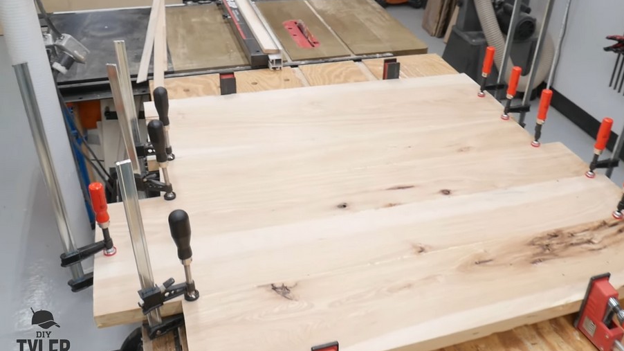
closest to lens, the red bar clamp at (607, 327) or the spot at (403, 143): red bar clamp at (607, 327)
closest to lens, the spot at (551, 302) or the table saw at (222, 44): spot at (551, 302)
closest to lens, the spot at (292, 120) or the spot at (40, 262): spot at (292, 120)
estimated 3D distance, the red bar clamp at (607, 327) to the table saw at (222, 44) (meters): 1.96
